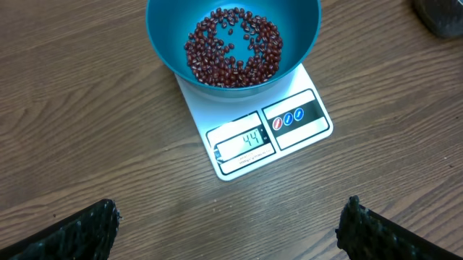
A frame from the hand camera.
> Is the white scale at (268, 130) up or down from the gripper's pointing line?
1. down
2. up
1
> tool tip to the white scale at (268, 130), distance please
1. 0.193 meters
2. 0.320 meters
1
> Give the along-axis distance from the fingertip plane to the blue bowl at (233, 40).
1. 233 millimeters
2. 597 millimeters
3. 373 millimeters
1
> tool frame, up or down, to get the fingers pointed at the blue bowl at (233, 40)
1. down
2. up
2
